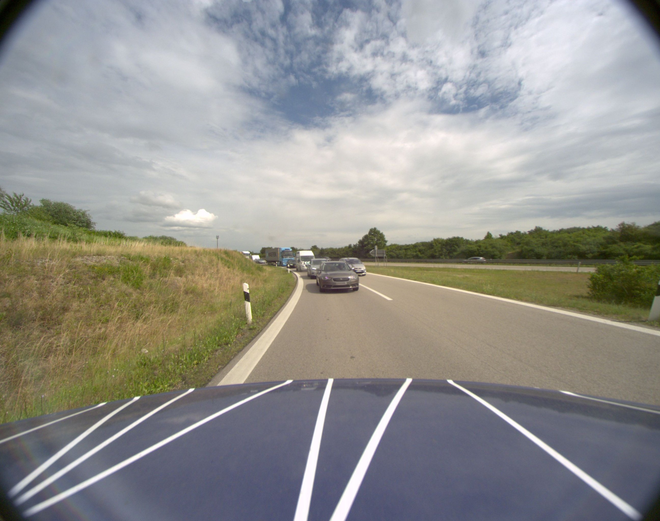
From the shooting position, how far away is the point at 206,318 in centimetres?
821

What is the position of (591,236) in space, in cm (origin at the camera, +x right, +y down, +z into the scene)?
(5111, -522, 4557)

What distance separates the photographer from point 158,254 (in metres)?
12.3

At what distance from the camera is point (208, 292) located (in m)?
11.2

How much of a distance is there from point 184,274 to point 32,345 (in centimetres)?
710

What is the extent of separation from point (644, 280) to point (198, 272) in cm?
2180

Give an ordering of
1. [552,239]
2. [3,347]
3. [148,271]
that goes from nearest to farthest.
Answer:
[3,347] < [148,271] < [552,239]

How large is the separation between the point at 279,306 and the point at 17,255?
310 inches

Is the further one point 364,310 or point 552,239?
point 552,239

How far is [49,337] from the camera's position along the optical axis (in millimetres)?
4840

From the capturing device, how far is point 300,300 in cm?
959

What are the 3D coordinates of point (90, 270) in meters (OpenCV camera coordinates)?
(-7.49, 0.24, 7.21)

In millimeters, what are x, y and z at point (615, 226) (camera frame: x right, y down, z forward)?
(51650, -6710, 42164)

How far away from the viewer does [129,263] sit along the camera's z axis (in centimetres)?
933

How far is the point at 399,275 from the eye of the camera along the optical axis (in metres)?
21.8

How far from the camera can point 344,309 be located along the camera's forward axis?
25.2 ft

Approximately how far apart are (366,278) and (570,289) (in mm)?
14006

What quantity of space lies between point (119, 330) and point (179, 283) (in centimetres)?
450

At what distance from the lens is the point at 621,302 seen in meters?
10.8

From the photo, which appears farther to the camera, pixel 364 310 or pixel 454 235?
pixel 454 235

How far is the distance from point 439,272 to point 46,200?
3233 inches

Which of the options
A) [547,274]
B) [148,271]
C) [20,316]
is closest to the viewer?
[20,316]

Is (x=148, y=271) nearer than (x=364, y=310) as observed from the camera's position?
No
